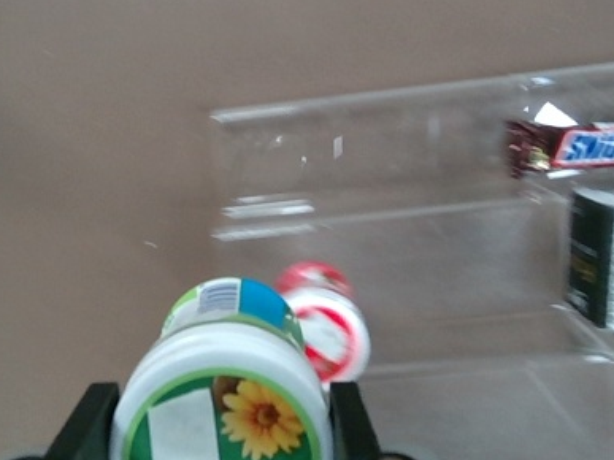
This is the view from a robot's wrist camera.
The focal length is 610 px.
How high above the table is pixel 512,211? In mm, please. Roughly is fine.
It's 86 mm up.
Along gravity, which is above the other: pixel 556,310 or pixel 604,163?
Pixel 556,310 is higher.
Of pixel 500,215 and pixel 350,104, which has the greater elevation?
It's pixel 500,215.
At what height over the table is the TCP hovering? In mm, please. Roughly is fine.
The drop is 344 mm.
